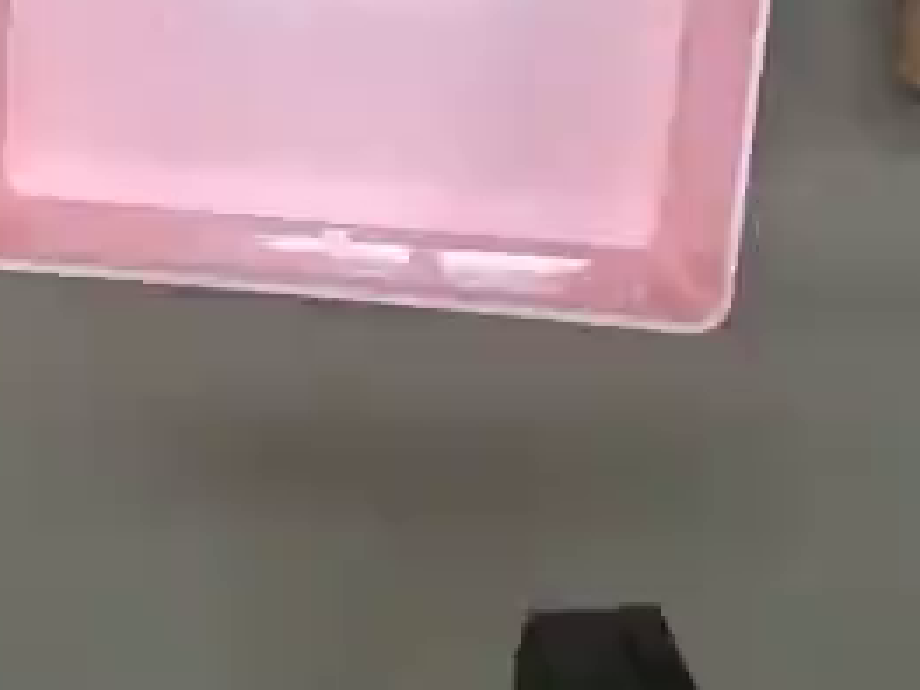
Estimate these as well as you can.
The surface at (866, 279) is 0 mm above the work surface.
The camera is 607 mm above the work surface.
